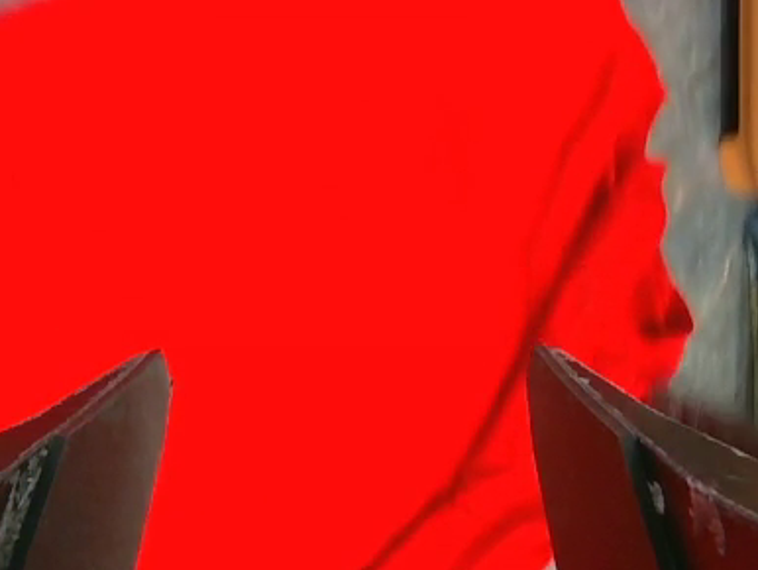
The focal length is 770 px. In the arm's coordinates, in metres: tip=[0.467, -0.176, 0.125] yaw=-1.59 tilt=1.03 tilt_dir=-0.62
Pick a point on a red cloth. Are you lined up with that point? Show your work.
Red cloth: at (305, 154)
Where the gripper would land if lowered vertically: (93, 307)
Error right in the image ~ 0.082 m
Error up in the image ~ 0.048 m
Image right, in the arm's axes = (cos(yaw), sin(yaw)) = (cos(-1.59), sin(-1.59)) = (-0.019, -1.000)
Image up, in the arm's axes = (-sin(yaw), cos(yaw)) = (1.000, -0.019)
Move = error right * image right + error up * image up = 0.082 * (-0.019, -1.000) + 0.048 * (1.000, -0.019) = (0.046, -0.083) m
Target = tip + move = (0.467, -0.176) + (0.046, -0.083) = (0.513, -0.259) m
Distance to move = sqrt(0.046**2 + (-0.083)**2) = 0.095 m
Lined up (within 0.02 m)? 0.095 >= 0.02, so no
